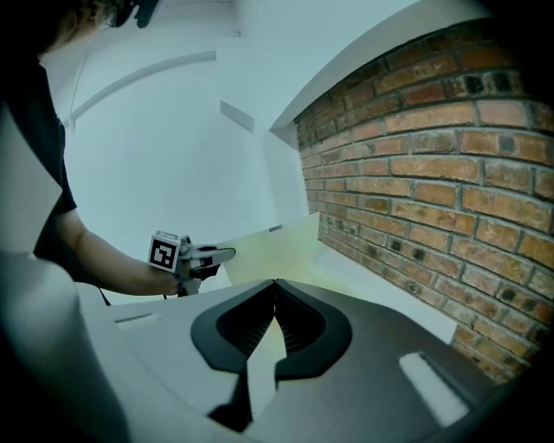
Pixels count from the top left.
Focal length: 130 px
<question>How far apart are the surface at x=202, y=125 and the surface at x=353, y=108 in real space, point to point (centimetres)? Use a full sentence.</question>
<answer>Between the surface at x=202, y=125 and the surface at x=353, y=108, the distance is 77.6 centimetres.</answer>
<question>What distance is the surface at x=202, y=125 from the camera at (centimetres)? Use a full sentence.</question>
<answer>The range from the camera to the surface at x=202, y=125 is 61.4 centimetres.</answer>
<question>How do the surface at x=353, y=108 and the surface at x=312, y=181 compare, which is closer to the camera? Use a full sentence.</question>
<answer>Between the surface at x=353, y=108 and the surface at x=312, y=181, the one closer to the camera is the surface at x=353, y=108.</answer>
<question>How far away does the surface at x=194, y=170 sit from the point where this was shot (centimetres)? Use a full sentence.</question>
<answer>The distance between the lens and the surface at x=194, y=170 is 66.2 centimetres.</answer>
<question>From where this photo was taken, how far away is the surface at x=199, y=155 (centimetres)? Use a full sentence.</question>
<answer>The camera sees the surface at x=199, y=155 at a depth of 65.1 centimetres.</answer>
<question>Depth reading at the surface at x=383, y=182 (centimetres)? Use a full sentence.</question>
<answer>Along the camera's viewing axis, the surface at x=383, y=182 is 32.6 centimetres out.</answer>
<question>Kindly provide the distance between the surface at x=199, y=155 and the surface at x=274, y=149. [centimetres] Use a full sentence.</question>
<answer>The vector from the surface at x=199, y=155 to the surface at x=274, y=149 has a length of 44.1 centimetres.</answer>
